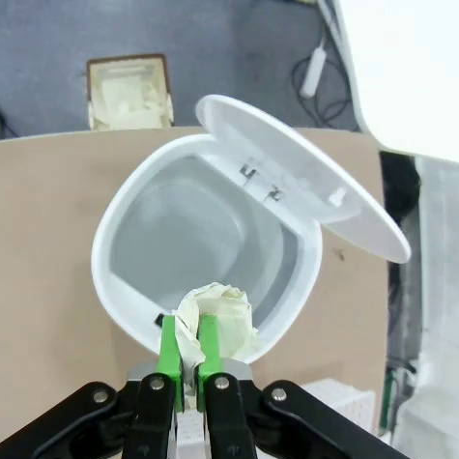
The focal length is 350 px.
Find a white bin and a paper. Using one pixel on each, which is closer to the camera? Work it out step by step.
White bin: at (215, 188), depth ≈ 25.6 cm
Paper: at (224, 301), depth ≈ 14.0 cm
Compare the depths: 14.0 < 25.6
Closer to the camera: paper
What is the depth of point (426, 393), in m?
1.241
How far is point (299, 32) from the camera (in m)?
1.326
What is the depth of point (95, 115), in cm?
100.3
